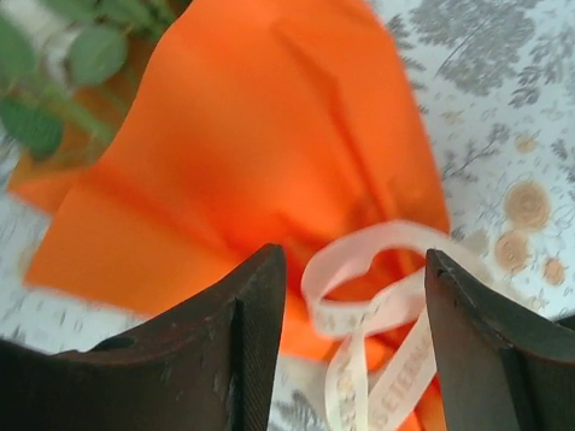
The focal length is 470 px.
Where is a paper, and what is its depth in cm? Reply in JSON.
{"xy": [271, 124], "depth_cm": 29.1}
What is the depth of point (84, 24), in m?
0.292
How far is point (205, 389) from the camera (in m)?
0.072
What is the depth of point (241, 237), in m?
0.292
